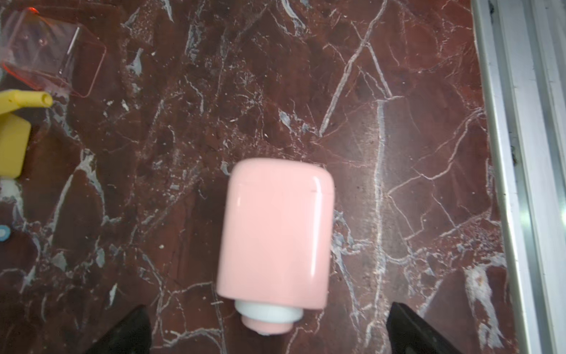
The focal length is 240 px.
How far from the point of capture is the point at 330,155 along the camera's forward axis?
0.20m

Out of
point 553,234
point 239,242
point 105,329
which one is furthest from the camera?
point 553,234

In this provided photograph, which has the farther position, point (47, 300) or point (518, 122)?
point (518, 122)

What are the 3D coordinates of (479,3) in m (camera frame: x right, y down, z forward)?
(0.182, -0.151, 0.234)

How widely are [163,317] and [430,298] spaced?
198 mm

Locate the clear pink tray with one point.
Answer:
(48, 55)

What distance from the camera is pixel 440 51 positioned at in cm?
22.4

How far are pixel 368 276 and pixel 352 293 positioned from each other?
1.7 centimetres

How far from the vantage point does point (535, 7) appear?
0.765ft

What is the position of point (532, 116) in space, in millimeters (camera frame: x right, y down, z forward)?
(208, -48, 214)

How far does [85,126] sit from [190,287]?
0.16m

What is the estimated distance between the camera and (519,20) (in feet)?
0.76

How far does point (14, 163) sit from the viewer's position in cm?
18.1

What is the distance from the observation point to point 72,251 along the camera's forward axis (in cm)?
18.1

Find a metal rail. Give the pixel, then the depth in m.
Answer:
(541, 149), 0.209 m

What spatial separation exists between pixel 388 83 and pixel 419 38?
5.3 cm

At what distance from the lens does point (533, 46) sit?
0.742 feet

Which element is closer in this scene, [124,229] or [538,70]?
[124,229]

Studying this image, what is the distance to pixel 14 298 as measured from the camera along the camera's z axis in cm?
17.3
